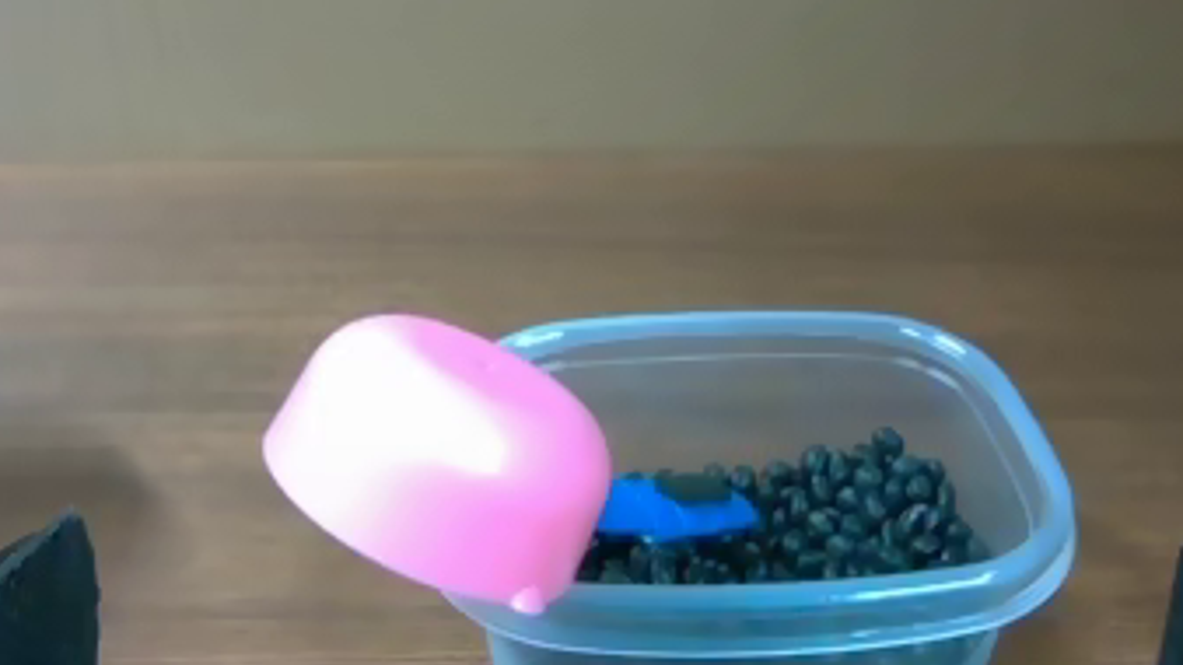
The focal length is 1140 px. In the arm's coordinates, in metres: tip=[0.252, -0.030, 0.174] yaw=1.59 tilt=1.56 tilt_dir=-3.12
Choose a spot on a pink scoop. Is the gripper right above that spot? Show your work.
Pink scoop: pixel (432, 442)
Spot straight below the gripper: below the picture
Error right in the picture ≈ -0.041 m
Error up in the picture ≈ 0.105 m
Picture right, in the arm's axes = (cos(yaw), sin(yaw)) = (cos(1.59), sin(1.59)) = (-0.019, 1.000)
Picture up, in the arm's axes = (-sin(yaw), cos(yaw)) = (-1.000, -0.019)
Move = error right * picture right + error up * picture up = -0.041 * (-0.019, 1.000) + 0.105 * (-1.000, -0.019) = (-0.104, -0.043) m
Target = tip + move = (0.252, -0.030) + (-0.104, -0.043) = (0.148, -0.073) m
Length of the move = sqrt((-0.104)^2 + (-0.043)^2) = 0.113 m
Lined up (within 0.02 m)? 0.113 >= 0.02, so no
